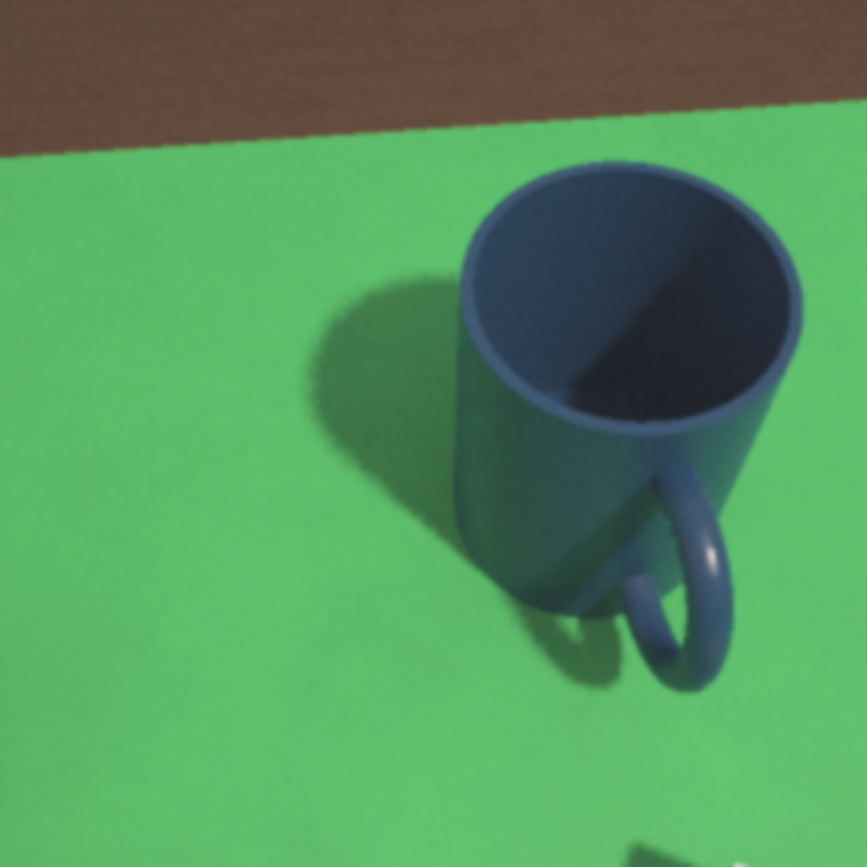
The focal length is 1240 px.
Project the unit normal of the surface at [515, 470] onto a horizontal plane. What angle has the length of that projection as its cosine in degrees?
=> 0
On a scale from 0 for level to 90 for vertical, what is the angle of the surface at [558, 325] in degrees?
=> 90
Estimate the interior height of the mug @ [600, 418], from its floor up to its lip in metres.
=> 0.089
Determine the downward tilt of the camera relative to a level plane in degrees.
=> 58
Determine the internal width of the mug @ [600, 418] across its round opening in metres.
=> 0.068
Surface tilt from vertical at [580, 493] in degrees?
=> 0
